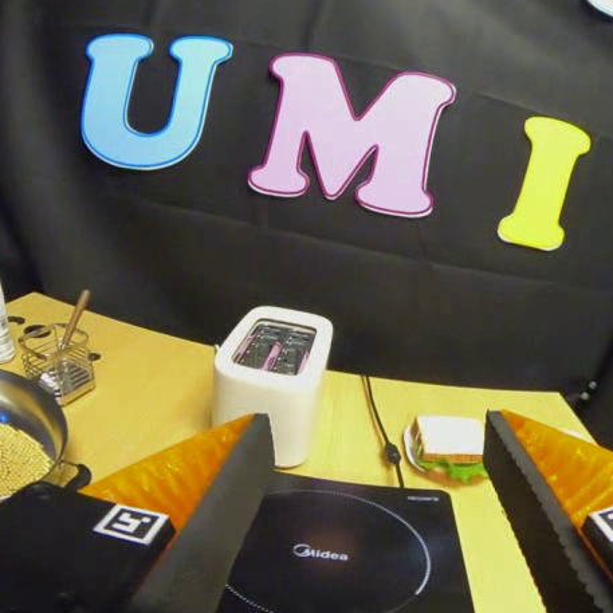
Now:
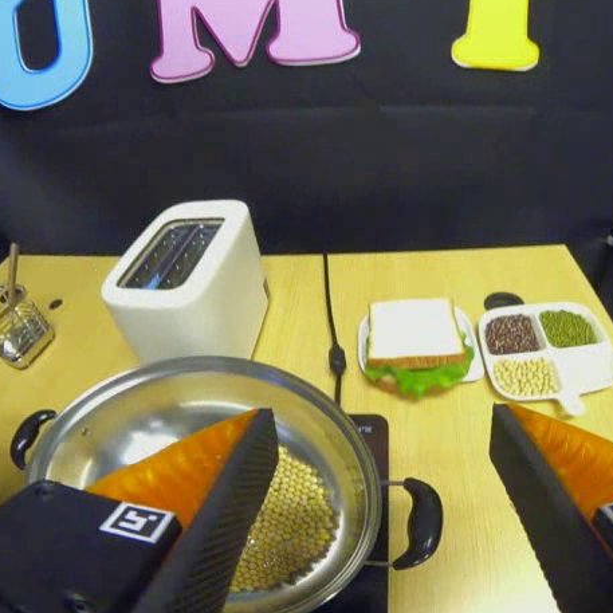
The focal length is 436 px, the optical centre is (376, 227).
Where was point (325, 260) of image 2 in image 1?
[365, 380]
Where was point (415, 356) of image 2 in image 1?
[461, 453]
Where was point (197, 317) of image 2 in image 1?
[304, 404]
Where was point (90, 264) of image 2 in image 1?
[126, 330]
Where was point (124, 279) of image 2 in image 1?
[235, 357]
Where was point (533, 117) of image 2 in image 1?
[546, 289]
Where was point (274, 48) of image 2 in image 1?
[362, 192]
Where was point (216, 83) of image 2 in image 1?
[303, 207]
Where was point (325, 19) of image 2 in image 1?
[411, 178]
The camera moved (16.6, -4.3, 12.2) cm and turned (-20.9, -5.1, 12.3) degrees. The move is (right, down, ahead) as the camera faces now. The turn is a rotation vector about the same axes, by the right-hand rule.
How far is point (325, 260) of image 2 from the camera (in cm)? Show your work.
Match in image 1: (365, 380)
Lens distortion: too large to triangulate
Estimated depth ≈ 70.2 cm
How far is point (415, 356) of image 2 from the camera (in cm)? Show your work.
Match in image 1: (461, 453)
Lens distortion: too large to triangulate
Estimated depth ≈ 42.9 cm
